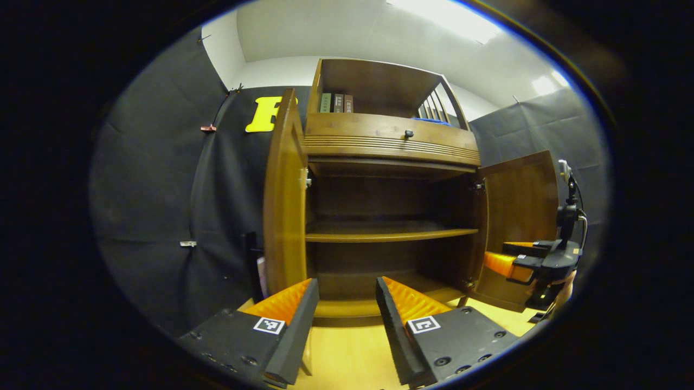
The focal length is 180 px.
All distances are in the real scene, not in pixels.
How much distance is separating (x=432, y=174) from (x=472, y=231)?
0.948 ft

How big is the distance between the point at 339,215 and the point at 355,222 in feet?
0.308

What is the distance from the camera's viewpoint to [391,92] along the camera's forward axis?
73.8 centimetres

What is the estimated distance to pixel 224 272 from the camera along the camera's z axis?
71.8 centimetres

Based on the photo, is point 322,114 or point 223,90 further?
point 223,90

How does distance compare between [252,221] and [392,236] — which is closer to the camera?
[392,236]

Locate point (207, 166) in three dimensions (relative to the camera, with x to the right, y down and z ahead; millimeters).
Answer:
(-763, -202, 739)

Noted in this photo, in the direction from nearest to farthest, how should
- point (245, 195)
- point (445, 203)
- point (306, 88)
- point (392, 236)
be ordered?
point (392, 236) → point (445, 203) → point (245, 195) → point (306, 88)

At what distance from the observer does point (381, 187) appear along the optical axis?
79.5 centimetres

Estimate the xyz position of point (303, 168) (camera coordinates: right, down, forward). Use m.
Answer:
(-0.087, -0.073, 0.365)

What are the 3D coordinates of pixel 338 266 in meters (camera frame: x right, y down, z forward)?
(-0.029, 0.376, 0.787)

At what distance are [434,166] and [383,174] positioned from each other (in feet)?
0.887

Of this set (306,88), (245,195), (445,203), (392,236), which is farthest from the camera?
(306,88)

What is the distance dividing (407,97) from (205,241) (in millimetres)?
1434

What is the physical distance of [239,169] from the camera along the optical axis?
803mm

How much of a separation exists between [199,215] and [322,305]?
2.619 feet

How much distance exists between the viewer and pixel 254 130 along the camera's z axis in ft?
2.745

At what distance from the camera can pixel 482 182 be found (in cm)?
42.8

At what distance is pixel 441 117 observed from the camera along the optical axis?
0.646 m

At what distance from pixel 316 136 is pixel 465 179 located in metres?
0.541

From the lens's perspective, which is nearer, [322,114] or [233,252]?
[322,114]

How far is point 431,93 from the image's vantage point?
0.690 metres

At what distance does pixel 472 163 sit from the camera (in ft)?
1.465
